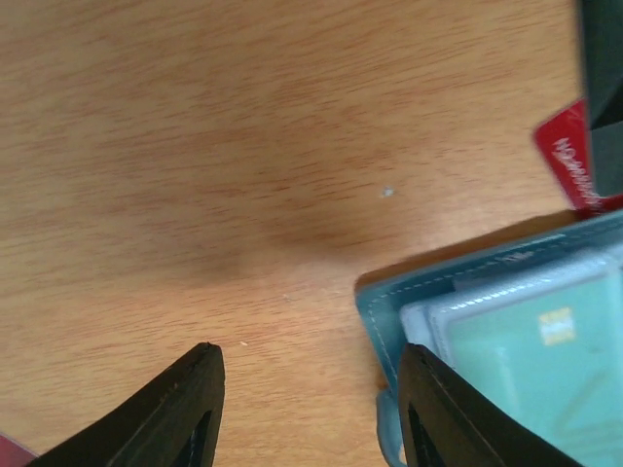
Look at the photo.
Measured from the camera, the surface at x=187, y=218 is 110 mm away.
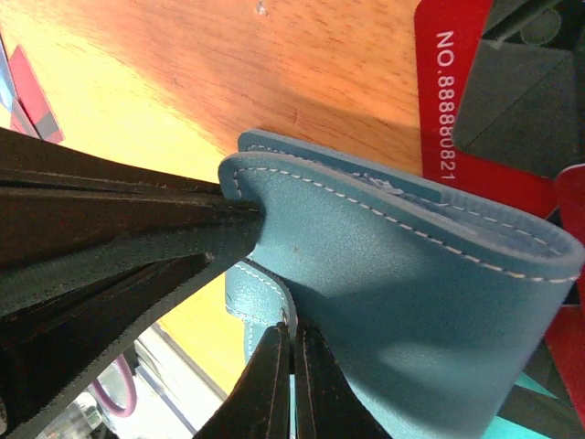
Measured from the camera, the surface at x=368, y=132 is 79 mm away.
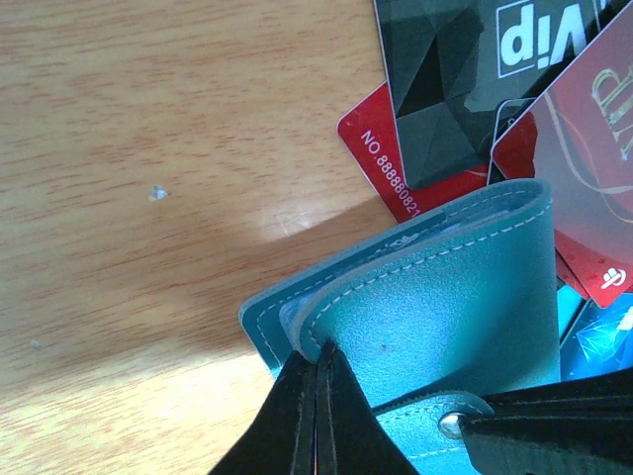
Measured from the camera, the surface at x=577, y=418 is 82 mm away.
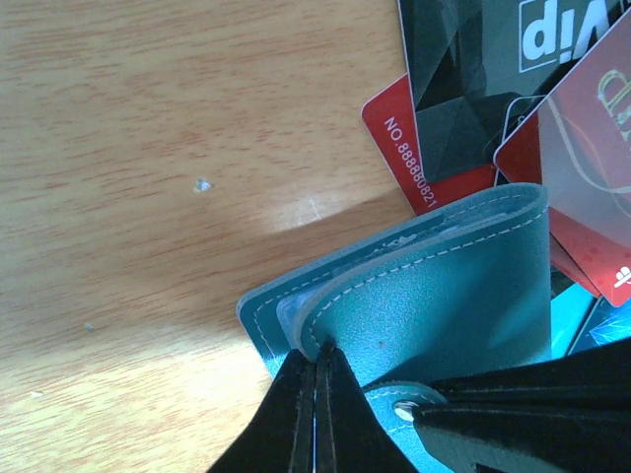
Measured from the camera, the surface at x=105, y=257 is 85 mm away.
